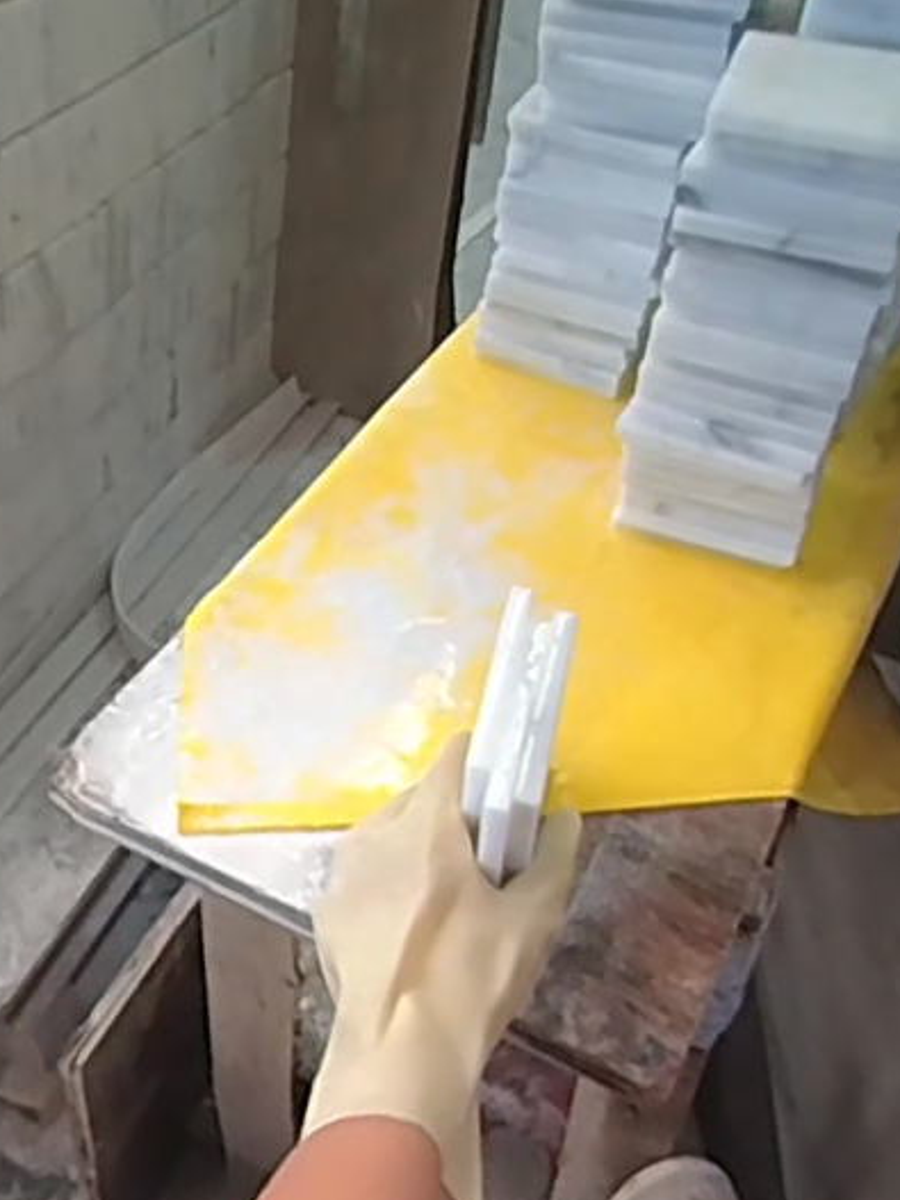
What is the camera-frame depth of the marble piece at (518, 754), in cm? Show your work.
Opposite edges: (533, 598), (482, 870)
Actual size across the line of sight ≈ 10.7 cm
Size in the image = √((533 - 482)² + (870 - 598)²) = 277 px
Focal length ≈ 1290 px
Distance from the camera = focal length · actual size / size in the image = 1290 · 10.7 / 277 = 49.8 cm
